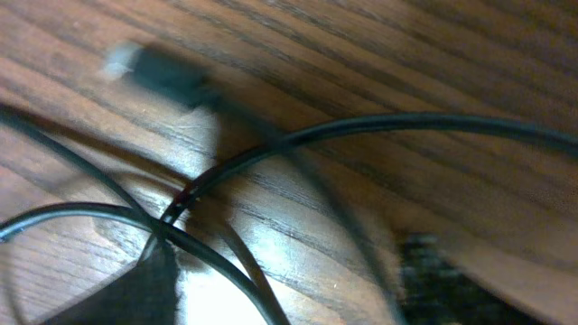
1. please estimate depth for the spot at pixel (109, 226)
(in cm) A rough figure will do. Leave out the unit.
10
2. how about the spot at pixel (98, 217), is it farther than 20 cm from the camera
no
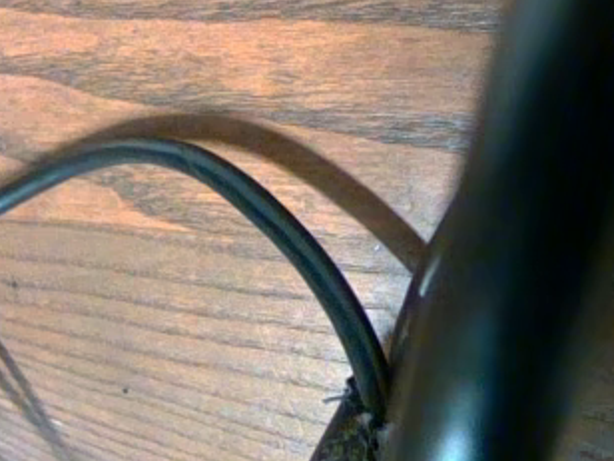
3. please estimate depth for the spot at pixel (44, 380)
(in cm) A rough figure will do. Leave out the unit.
16
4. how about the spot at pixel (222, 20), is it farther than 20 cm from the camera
no
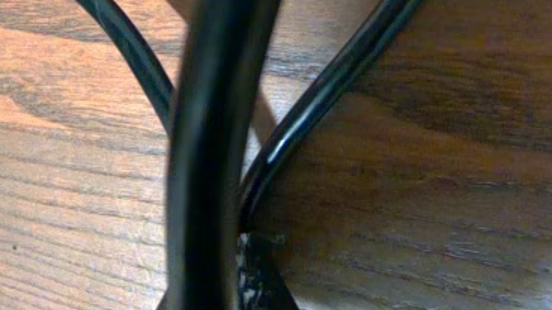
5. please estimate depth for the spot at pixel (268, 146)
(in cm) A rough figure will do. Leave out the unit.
9
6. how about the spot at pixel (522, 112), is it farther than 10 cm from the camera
no
